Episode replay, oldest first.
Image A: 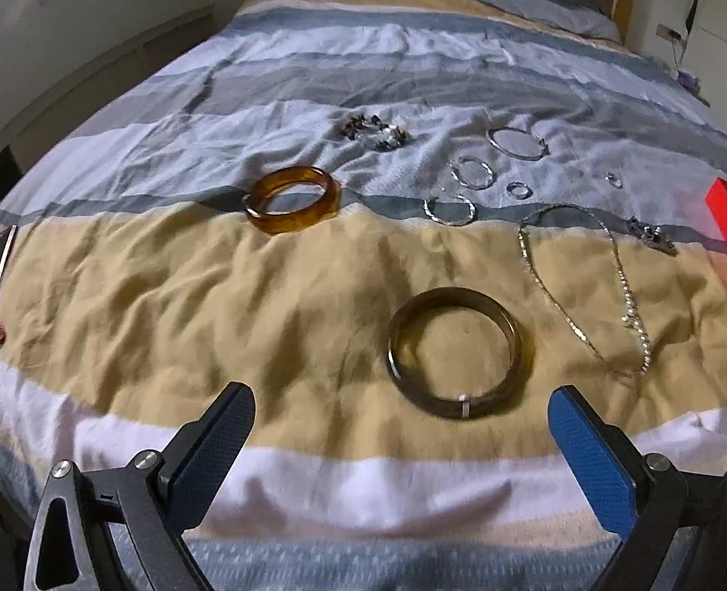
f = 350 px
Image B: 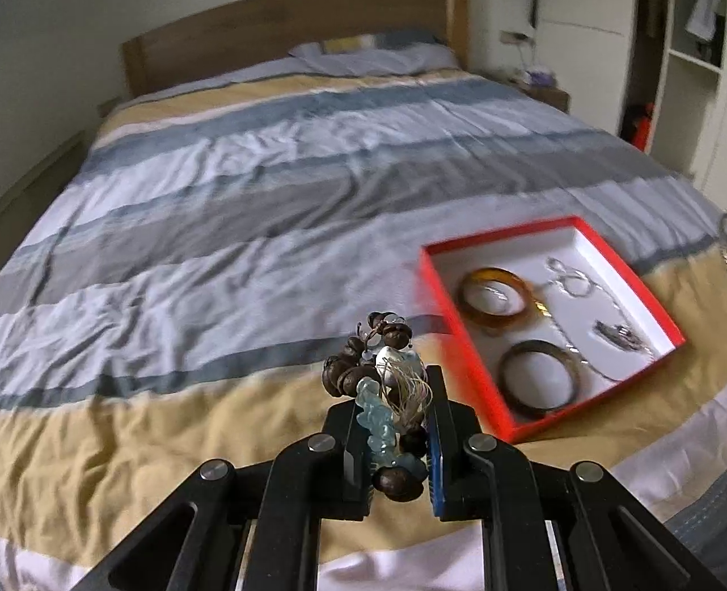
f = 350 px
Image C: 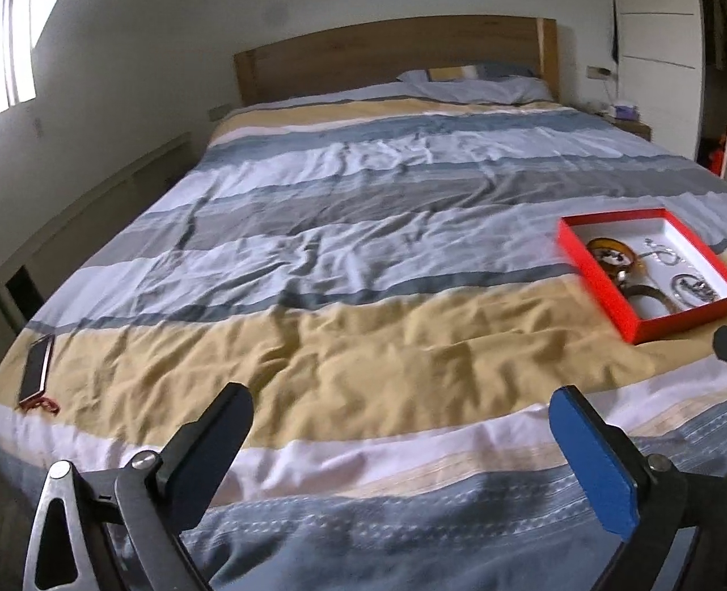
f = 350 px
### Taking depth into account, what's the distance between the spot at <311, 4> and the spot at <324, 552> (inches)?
My estimate is 85.9 inches.

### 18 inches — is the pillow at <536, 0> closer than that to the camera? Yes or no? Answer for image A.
No.

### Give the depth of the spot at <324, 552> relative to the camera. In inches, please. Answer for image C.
Approximately 6.3 inches.

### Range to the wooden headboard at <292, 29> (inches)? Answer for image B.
52.3 inches, roughly.

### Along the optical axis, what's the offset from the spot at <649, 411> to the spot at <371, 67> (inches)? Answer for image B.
By about 42.5 inches.

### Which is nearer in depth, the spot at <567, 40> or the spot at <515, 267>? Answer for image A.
Should be the spot at <515, 267>.

